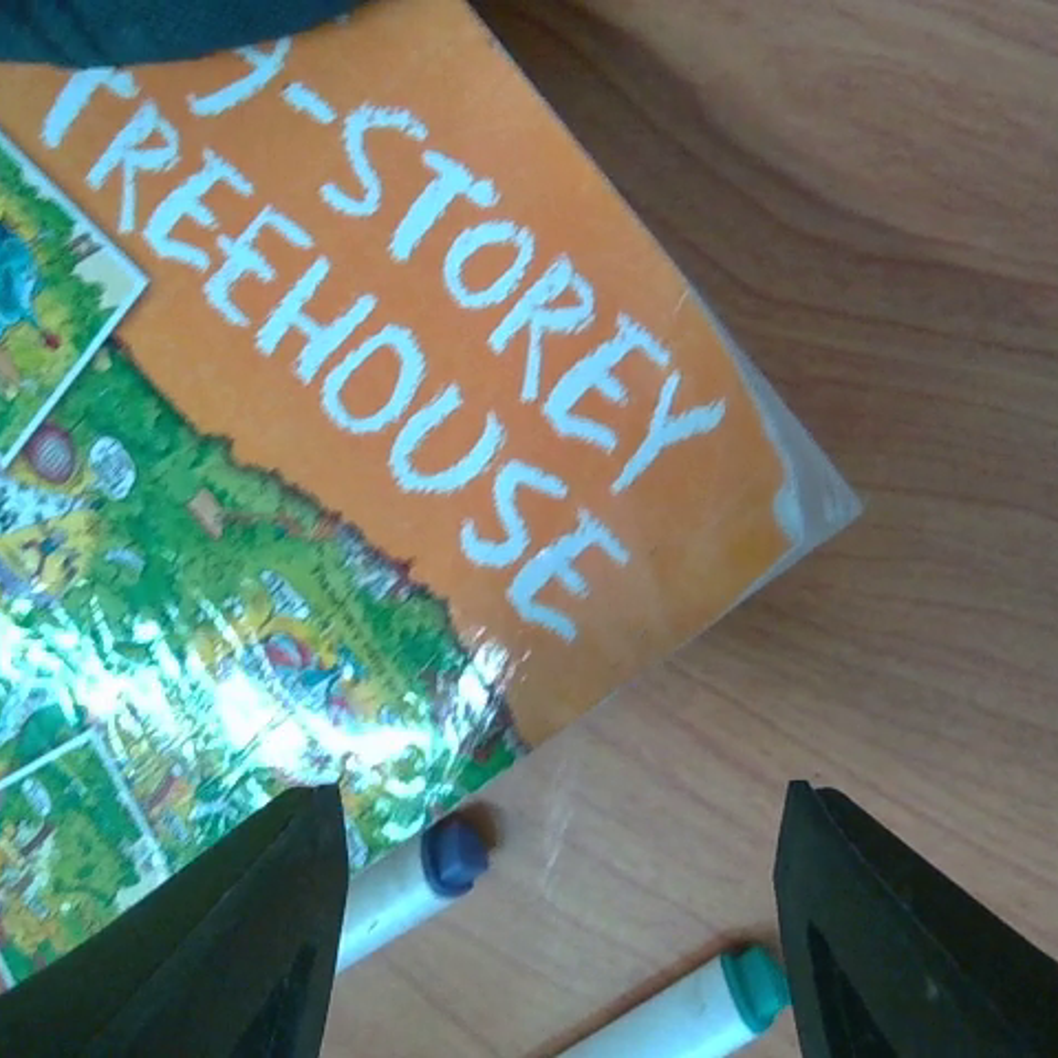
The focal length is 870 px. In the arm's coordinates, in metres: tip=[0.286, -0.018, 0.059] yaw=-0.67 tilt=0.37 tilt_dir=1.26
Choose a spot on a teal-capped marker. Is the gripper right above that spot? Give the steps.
Teal-capped marker: pixel (721, 1003)
Spot straight below the gripper: (604, 695)
Error right in the image ≈ 0.021 m
Error up in the image ≈ -0.050 m
Image right, in the arm's axes = (cos(yaw), sin(yaw)) = (cos(-0.67), sin(-0.67)) = (0.784, -0.621)
Image up, in the arm's axes = (-sin(yaw), cos(yaw)) = (0.621, 0.784)
Move = error right × image right + error up × image up = 0.021 × (0.784, -0.621) + (-0.050) × (0.621, 0.784) = (-0.015, -0.052) m
Target = tip + move = (0.286, -0.018) + (-0.015, -0.052) = (0.271, -0.070) m
Distance to move = √((-0.015)² + (-0.052)²) = 0.054 m
Lined up (within 0.02 m)? 0.054 ≥ 0.02, so no
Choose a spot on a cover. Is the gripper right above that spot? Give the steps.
Cover: pixel (300, 441)
Spot straight below the gripper: (604, 695)
Error right in the image ≈ -0.040 m
Error up in the image ≈ 0.042 m
Image right, in the arm's axes = (cos(yaw), sin(yaw)) = (cos(-0.67), sin(-0.67)) = (0.784, -0.621)
Image up, in the arm's axes = (-sin(yaw), cos(yaw)) = (0.621, 0.784)
Move = error right × image right + error up × image up = -0.040 × (0.784, -0.621) + 0.042 × (0.621, 0.784) = (-0.005, 0.058) m
Target = tip + move = (0.286, -0.018) + (-0.005, 0.058) = (0.281, 0.040) m
Distance to move = √((-0.005)² + 0.058²) = 0.058 m
Lined up (within 0.02 m)? 0.058 ≥ 0.02, so no
